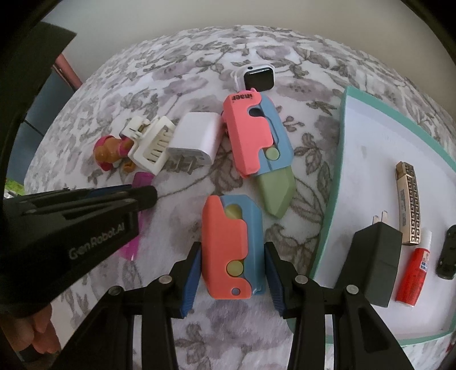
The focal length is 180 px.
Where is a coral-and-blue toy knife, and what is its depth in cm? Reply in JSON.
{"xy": [231, 250], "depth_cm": 10.3}
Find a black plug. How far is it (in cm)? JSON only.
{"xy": [376, 262], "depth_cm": 6.9}
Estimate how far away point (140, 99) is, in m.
0.208
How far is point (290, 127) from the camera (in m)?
0.152
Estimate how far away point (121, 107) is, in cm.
21.3
